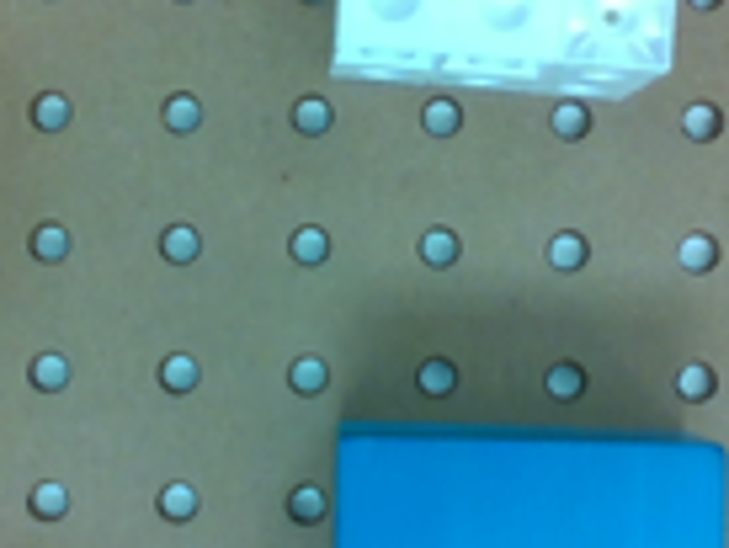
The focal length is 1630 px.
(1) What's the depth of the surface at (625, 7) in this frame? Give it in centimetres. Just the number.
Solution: 28.7
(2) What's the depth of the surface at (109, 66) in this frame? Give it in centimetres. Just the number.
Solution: 31.7
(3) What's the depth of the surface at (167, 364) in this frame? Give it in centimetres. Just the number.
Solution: 31.8
